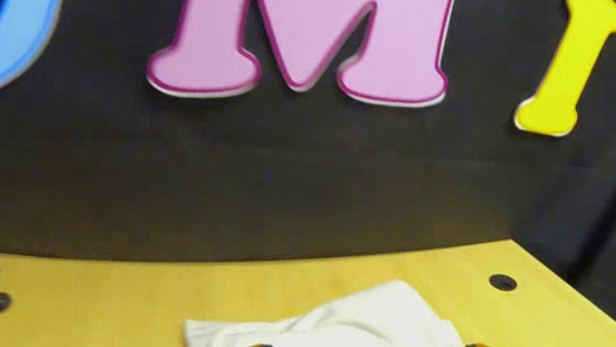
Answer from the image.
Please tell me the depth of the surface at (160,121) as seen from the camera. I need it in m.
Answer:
Roughly 0.414 m.
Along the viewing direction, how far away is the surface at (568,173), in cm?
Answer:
61.5 cm.
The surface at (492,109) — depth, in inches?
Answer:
Roughly 19.6 in.
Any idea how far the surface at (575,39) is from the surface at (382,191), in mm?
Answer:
Around 419 mm, point to point.
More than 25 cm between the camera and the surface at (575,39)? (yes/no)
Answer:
Yes.
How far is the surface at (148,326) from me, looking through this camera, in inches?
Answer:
17.0 in or so.
